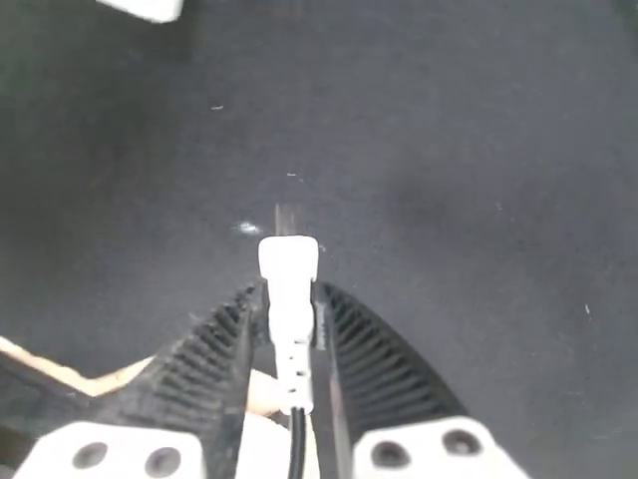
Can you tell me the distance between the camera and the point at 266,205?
18.5cm

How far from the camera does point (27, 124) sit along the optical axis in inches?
6.86

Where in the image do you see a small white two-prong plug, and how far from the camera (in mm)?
[290, 263], 117 mm

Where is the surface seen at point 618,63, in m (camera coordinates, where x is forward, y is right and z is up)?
(0.169, 0.114, 0.063)

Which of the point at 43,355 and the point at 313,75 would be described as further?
the point at 43,355

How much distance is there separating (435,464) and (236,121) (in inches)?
5.44

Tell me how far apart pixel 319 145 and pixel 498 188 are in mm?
75

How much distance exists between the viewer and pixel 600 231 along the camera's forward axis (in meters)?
0.192

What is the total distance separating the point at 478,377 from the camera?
0.704ft

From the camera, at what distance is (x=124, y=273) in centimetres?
19.6

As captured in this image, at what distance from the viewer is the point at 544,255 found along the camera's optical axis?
7.63 inches

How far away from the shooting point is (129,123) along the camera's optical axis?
0.571ft

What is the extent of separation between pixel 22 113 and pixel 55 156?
0.75 inches

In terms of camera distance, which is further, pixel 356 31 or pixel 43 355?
pixel 43 355

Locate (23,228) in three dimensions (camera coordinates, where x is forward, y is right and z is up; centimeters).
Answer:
(18.9, -12.0, 0.2)

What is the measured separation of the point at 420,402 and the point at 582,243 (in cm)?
14.7

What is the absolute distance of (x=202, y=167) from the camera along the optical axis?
0.180 meters

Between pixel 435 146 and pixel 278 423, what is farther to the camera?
pixel 278 423
